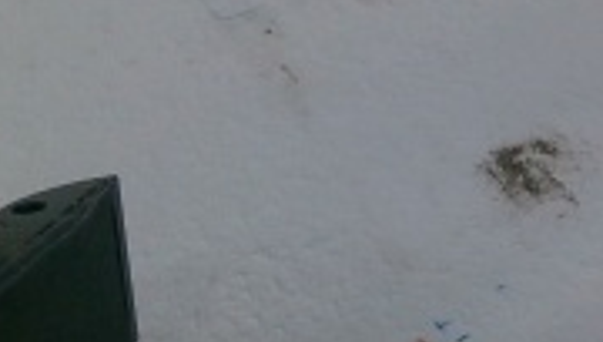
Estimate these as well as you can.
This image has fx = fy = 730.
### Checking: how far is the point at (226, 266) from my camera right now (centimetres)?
Roughly 15.4 cm from the viewpoint.

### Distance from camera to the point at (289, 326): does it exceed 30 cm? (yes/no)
No.

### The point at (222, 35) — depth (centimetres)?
About 19.4 cm.

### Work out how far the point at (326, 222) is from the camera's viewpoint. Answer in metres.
Depth: 0.161 m.

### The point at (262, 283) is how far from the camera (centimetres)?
I'd estimate 15.2 cm.

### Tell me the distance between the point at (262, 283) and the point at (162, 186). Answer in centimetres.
Somewhere around 3.2 cm.

